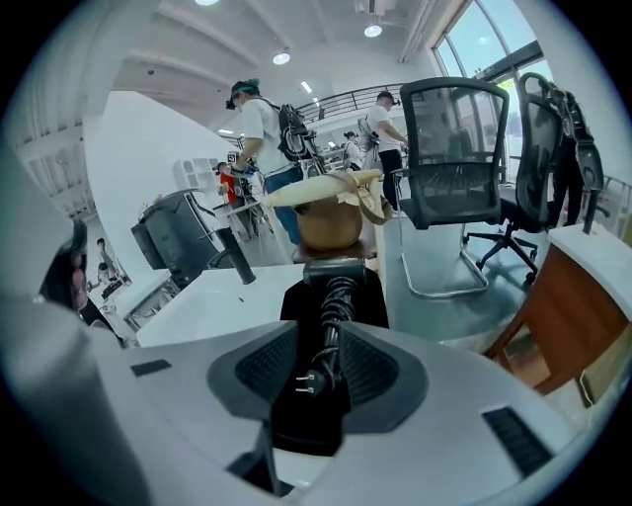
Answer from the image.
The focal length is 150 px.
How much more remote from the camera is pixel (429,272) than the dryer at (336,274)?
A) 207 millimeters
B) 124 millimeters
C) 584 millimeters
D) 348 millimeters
C
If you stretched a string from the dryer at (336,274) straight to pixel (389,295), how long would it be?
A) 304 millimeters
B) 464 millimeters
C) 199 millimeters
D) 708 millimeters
D
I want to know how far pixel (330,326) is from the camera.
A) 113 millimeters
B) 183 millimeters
B
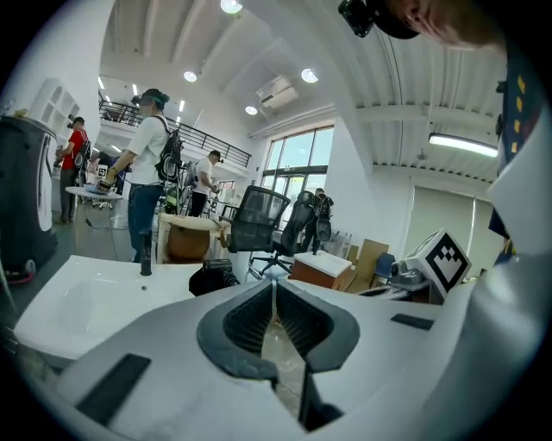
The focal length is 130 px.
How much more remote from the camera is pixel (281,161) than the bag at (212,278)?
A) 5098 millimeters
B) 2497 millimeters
A
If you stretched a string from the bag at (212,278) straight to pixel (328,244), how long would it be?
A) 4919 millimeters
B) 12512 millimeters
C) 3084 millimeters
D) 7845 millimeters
C
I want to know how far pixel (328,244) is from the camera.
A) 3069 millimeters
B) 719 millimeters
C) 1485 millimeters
A
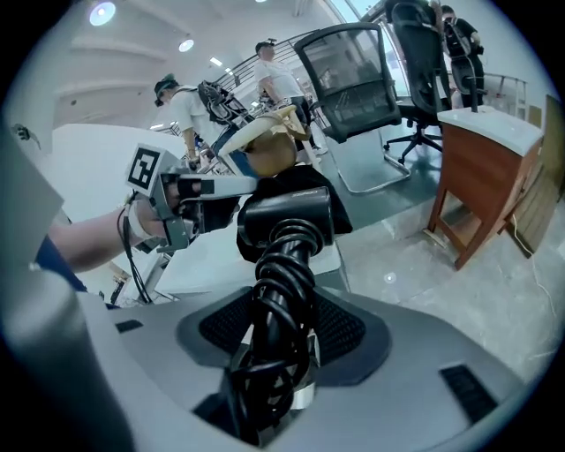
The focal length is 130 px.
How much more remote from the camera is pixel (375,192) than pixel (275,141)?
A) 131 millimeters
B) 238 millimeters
B
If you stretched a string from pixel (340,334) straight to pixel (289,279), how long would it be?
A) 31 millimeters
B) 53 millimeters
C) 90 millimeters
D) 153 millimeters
B
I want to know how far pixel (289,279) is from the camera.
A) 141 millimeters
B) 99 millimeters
B
